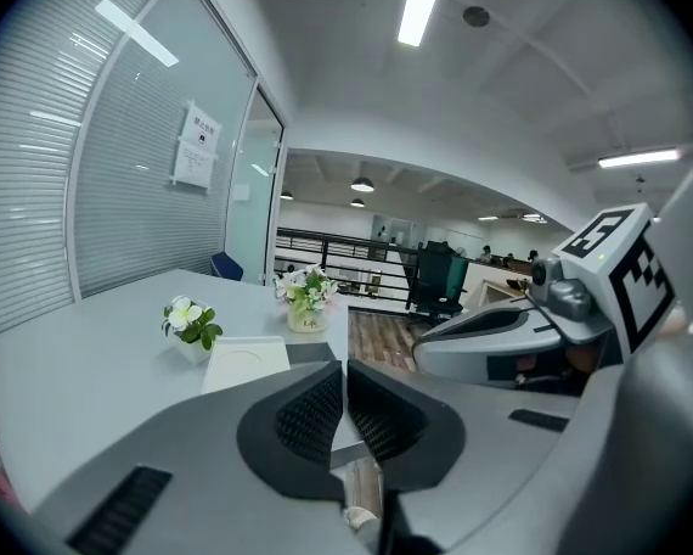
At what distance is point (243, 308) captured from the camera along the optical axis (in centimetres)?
60.7

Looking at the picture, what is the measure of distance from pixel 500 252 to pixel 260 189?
5375 millimetres

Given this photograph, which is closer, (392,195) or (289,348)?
(289,348)

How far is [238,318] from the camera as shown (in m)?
0.536

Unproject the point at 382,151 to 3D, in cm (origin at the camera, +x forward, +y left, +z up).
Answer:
(208.0, -47.3, 163.9)

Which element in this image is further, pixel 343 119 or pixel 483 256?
pixel 483 256

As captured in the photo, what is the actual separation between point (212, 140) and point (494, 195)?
3719 millimetres

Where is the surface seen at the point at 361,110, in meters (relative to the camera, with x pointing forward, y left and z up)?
(1.943, -0.215, 2.258)

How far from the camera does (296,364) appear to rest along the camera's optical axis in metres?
0.389

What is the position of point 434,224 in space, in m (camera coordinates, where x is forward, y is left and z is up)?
(3.888, -2.028, 1.209)

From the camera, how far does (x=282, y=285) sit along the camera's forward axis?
483 mm

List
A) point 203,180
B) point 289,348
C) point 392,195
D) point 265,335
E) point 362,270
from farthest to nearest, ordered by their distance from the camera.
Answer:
point 392,195 → point 362,270 → point 203,180 → point 265,335 → point 289,348

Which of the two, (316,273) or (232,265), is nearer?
(316,273)

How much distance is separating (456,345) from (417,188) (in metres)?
4.322

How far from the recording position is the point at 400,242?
3.949 m

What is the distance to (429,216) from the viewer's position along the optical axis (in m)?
3.853

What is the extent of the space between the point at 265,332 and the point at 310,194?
149.25 inches

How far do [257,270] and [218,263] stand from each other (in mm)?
1166

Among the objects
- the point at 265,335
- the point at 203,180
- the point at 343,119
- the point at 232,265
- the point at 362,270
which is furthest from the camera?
the point at 362,270

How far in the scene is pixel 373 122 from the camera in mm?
1988

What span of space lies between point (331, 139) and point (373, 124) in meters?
0.611

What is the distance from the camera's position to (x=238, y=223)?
1.607m

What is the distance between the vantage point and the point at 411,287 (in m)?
2.680
